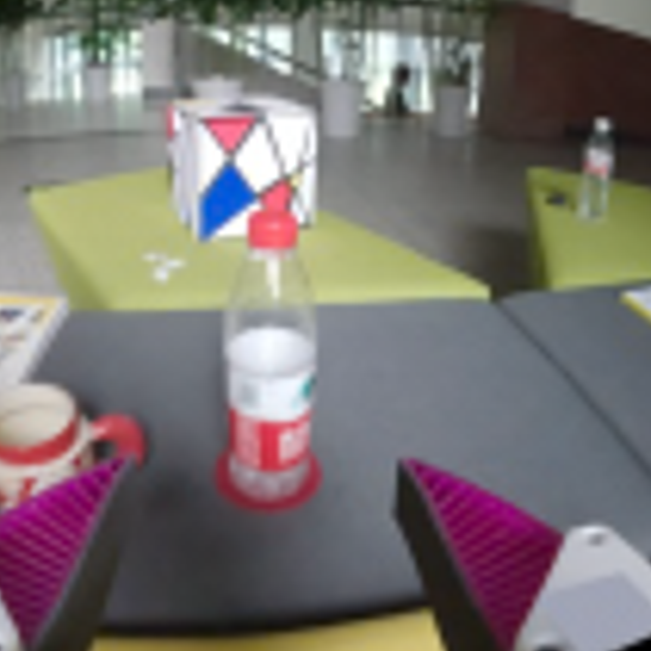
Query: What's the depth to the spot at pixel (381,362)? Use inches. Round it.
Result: 24 in.
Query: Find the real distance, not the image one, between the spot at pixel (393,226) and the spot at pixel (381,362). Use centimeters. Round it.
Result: 166 cm.
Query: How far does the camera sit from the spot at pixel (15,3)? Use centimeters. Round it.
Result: 422 cm.
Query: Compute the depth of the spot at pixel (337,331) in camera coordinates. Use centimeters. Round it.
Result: 67 cm.
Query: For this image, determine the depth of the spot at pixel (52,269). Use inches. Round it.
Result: 65 in.
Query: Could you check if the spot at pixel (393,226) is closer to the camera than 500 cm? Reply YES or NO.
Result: YES.
